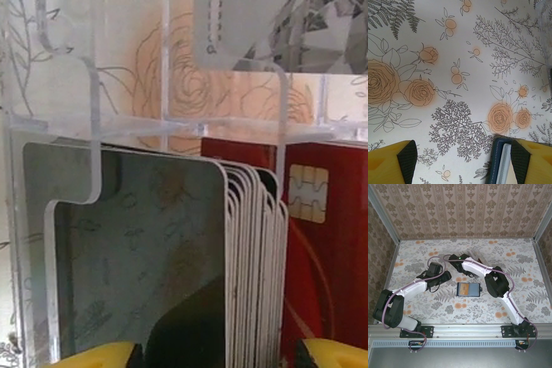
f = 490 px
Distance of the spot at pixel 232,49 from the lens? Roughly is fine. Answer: 4 inches
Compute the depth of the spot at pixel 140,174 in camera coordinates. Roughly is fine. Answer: 3 inches
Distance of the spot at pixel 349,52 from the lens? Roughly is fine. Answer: 3 inches
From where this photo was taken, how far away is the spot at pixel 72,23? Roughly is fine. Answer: 4 inches
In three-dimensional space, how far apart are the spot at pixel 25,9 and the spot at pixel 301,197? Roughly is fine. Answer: 3 inches
